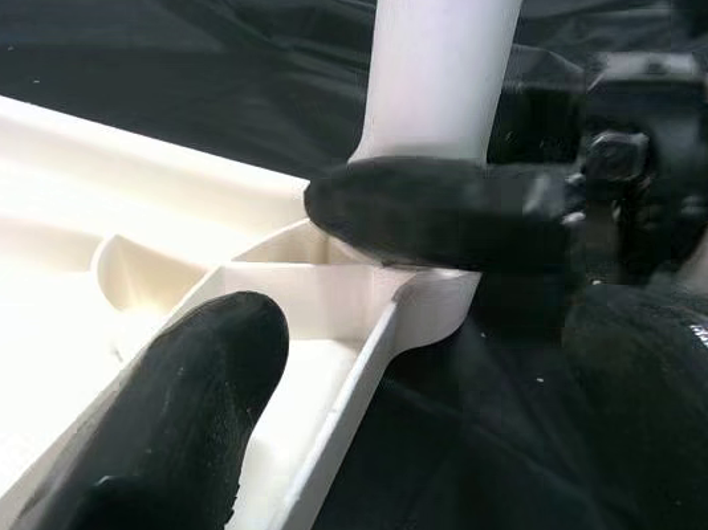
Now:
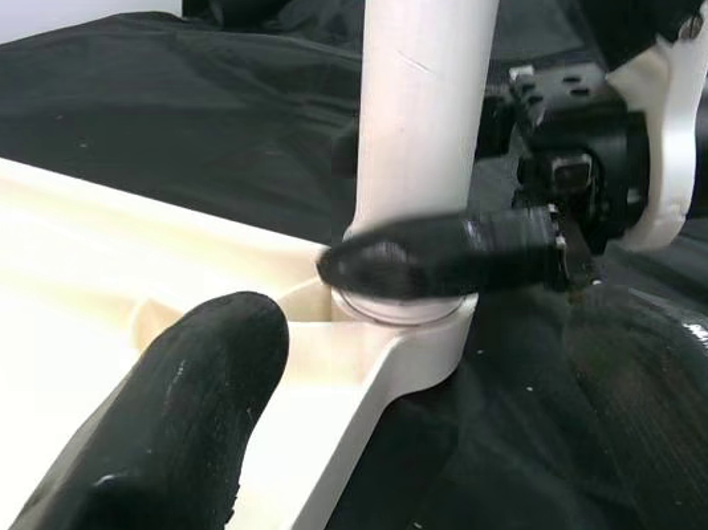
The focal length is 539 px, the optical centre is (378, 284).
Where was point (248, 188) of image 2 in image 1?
[227, 130]
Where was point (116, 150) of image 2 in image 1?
[75, 82]
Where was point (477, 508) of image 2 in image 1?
[491, 483]
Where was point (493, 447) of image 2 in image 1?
[505, 416]
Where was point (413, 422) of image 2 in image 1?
[416, 386]
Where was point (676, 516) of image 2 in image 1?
on the gripper
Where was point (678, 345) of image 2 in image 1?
on the gripper
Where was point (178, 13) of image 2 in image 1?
out of view
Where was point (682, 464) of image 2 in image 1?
on the gripper
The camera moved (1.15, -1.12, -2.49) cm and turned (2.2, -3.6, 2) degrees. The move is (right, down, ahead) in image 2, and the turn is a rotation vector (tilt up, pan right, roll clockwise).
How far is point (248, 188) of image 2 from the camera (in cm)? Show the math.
Match in image 1: (227, 130)
Lens distortion: small
With the camera's turn undone = (227, 130) rotated by (-2.2, 3.6, -2) degrees = (259, 159)
Parallax in y = 159 − 188 = -29 px
Pixels from centre = 159 − 284 = -125 px
Depth = (focal length × move down − pixels from centre × move ahead) / parallax = (539 × (-1.12) − (-125) × (-2.49)) / (-29) = (-603.68 − 311.25) / (-29) = -914.93 / (-29) = 31.5 cm
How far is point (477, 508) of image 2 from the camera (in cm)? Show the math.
Match in image 1: (491, 483)
Lens distortion: small
With the camera's turn undone = (491, 483) rotated by (-2.2, 3.6, -2) degrees = (536, 505)
Parallax in x = 536 − 477 = 59 px
Pixels from centre = 536 − 378 = 158 px
Depth = (focal length × move right − pixels from centre × move ahead) / parallax = (539 × 1.15 − 158 × (-2.49)) / 59 = (619.85 − (-393.42)) / 59 = 1013.27 / 59 = 17.2 cm
